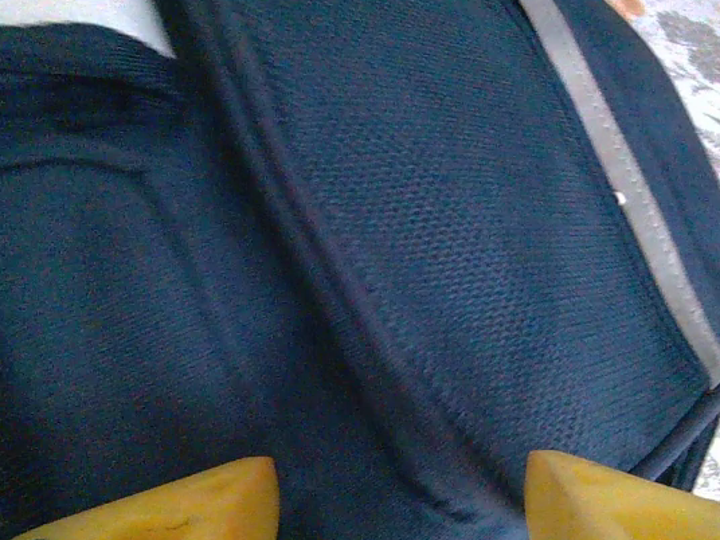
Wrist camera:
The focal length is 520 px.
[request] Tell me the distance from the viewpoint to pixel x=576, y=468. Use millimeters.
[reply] About 79 millimeters.
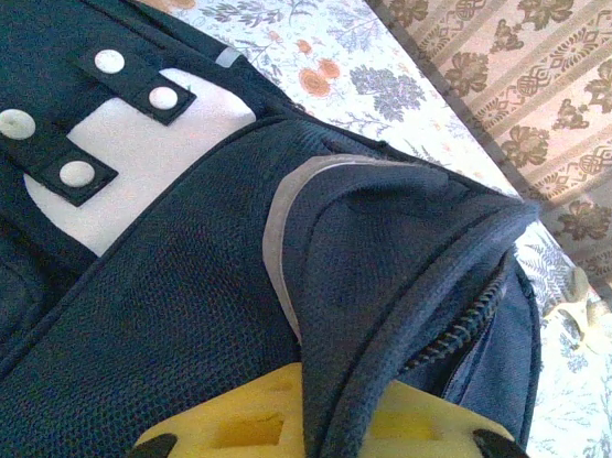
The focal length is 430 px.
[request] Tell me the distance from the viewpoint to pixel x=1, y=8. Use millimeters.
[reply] About 220 millimeters.
